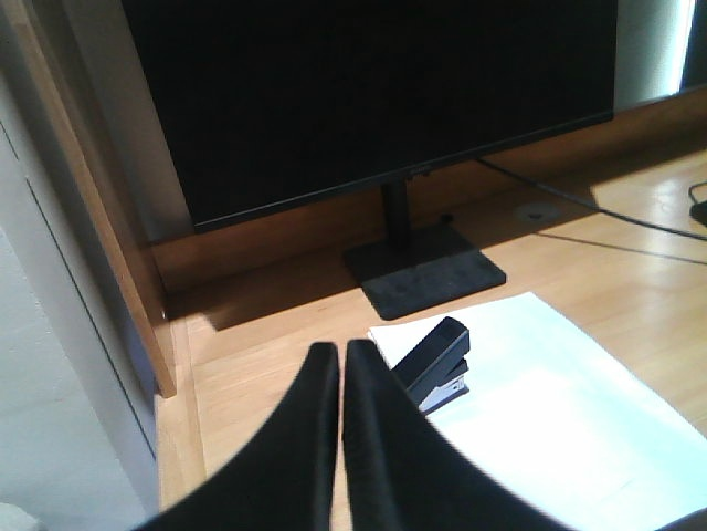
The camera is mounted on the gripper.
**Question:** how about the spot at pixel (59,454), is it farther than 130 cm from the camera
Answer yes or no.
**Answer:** no

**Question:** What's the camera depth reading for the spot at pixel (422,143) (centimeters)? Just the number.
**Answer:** 62.8

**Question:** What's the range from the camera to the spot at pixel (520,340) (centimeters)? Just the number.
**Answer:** 59.1

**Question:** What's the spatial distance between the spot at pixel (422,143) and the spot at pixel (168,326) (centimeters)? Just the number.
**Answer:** 40.1

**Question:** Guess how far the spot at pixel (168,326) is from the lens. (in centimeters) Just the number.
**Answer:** 71.6

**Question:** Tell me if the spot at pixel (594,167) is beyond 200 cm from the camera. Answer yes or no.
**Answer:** no

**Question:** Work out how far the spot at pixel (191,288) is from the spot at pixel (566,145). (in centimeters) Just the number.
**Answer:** 64.8

